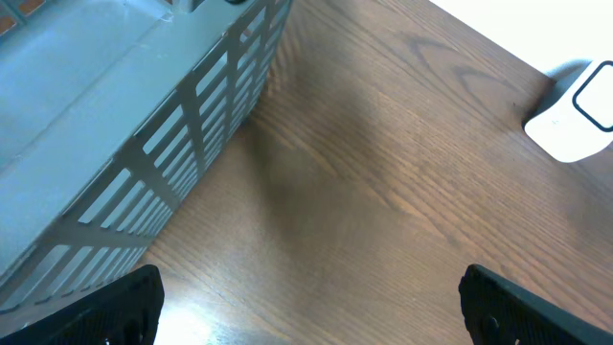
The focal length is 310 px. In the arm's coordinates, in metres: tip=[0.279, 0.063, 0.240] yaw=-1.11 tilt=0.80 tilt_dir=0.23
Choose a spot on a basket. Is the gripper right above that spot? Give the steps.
Basket: pixel (132, 103)
Where the gripper would land: (250, 277)
Offset right in the picture: about -0.063 m
Offset up in the picture: about 0.062 m
Picture right, in the arm's axes = (cos(yaw), sin(yaw)) = (cos(-1.11), sin(-1.11)) = (0.445, -0.896)
Picture up, in the arm's axes = (-sin(yaw), cos(yaw)) = (0.896, 0.445)
Move = offset right * picture right + offset up * picture up = -0.063 * (0.445, -0.896) + 0.062 * (0.896, 0.445) = (0.028, 0.084) m
Goal = tip + move = (0.279, 0.063) + (0.028, 0.084) = (0.307, 0.147) m
Length of the move = sqrt(0.028^2 + 0.084^2) = 0.089 m
Lined up (within 0.02 m)? 0.089 >= 0.02, so no
